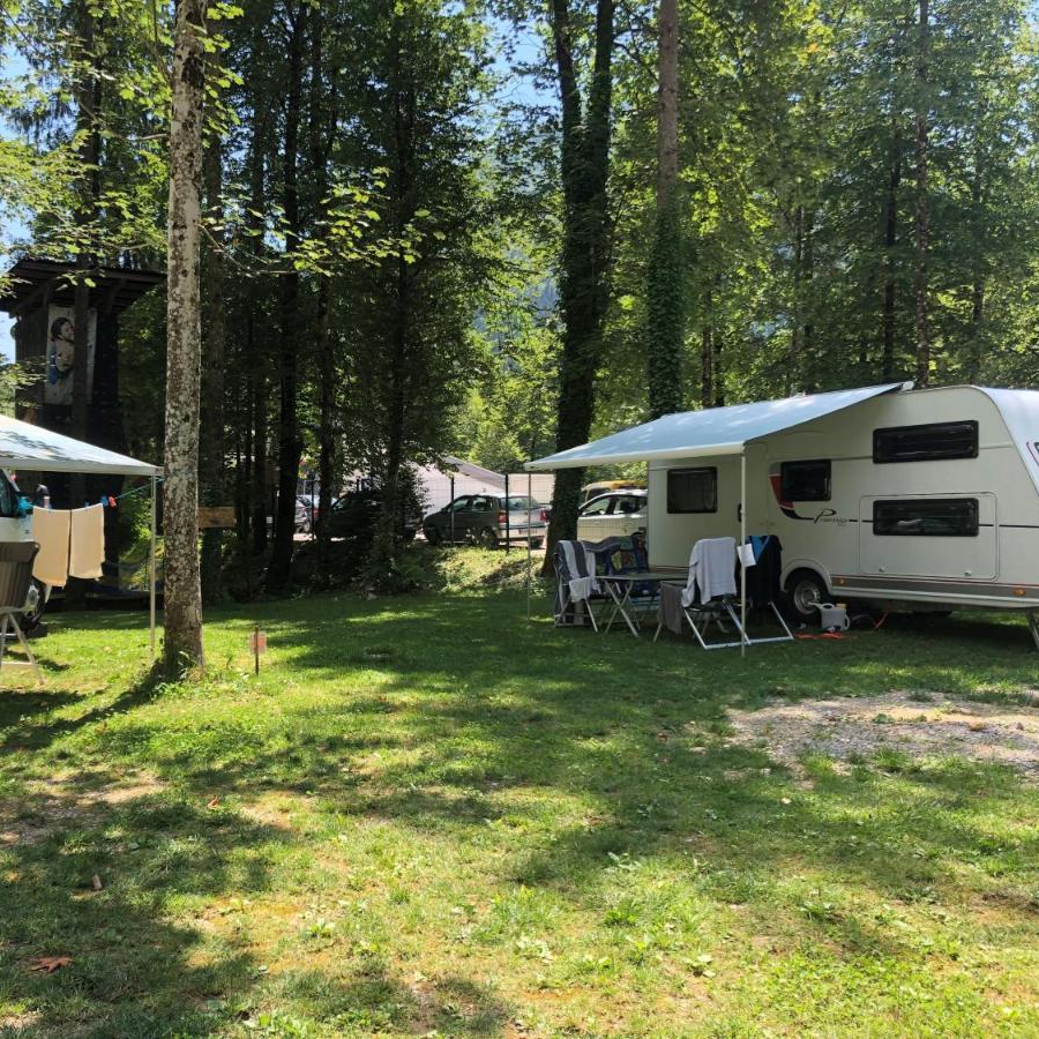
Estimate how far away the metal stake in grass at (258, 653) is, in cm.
713.3
